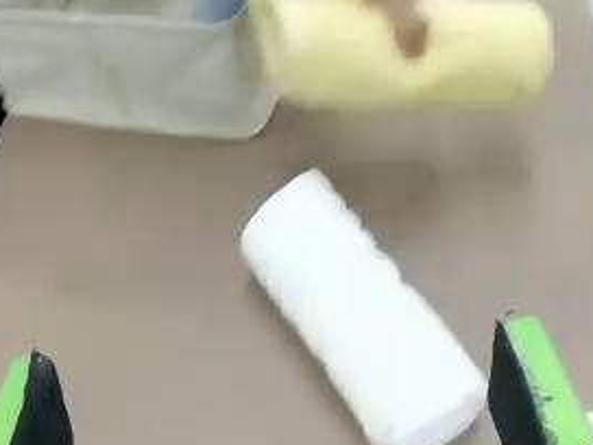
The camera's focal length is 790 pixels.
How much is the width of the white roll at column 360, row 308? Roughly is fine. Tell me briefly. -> About 8 cm, judging by the image.
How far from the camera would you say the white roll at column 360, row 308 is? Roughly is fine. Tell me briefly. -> Estimated at 52 cm.
